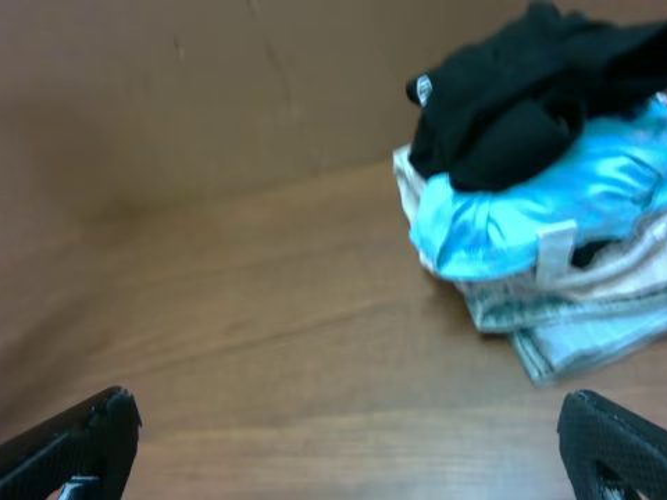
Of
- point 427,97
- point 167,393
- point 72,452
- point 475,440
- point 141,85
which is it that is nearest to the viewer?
point 72,452

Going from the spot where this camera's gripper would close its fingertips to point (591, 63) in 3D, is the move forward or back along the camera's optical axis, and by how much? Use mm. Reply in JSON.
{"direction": "forward", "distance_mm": 182}

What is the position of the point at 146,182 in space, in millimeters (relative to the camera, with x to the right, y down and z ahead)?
(-281, -102, 687)

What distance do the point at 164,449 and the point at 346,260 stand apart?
266mm

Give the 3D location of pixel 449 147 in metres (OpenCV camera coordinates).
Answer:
(0.091, -0.080, 0.350)

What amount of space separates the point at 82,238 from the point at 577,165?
2.362ft

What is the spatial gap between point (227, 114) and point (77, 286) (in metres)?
0.326

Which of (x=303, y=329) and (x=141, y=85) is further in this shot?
(x=141, y=85)

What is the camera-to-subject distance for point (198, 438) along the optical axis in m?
0.424

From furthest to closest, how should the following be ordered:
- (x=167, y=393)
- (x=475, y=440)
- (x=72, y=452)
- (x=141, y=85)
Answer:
(x=141, y=85)
(x=167, y=393)
(x=475, y=440)
(x=72, y=452)

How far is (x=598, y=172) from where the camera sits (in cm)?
31.0

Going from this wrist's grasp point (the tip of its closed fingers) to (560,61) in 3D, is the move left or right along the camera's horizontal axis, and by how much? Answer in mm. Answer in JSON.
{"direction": "right", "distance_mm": 149}

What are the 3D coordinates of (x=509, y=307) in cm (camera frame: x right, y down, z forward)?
(15.2, 5.0, 38.4)

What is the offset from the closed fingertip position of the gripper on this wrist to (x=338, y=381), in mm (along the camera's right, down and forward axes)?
(2, 88, 326)

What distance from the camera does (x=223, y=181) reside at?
68.1 cm

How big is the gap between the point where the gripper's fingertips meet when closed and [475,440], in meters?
0.298

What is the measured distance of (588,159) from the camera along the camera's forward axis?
31.5 cm

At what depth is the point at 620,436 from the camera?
0.073 meters

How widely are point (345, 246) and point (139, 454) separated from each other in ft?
0.988

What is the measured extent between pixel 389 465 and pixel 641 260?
0.835 feet

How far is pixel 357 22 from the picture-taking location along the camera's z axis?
19.77 inches

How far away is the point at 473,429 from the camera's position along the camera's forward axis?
0.354m

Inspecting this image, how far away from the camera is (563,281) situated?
1.132ft

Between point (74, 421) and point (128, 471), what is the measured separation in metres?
0.025

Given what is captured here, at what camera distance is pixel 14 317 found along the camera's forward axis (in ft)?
2.108

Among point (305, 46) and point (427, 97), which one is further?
point (305, 46)

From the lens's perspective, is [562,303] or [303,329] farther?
[303,329]
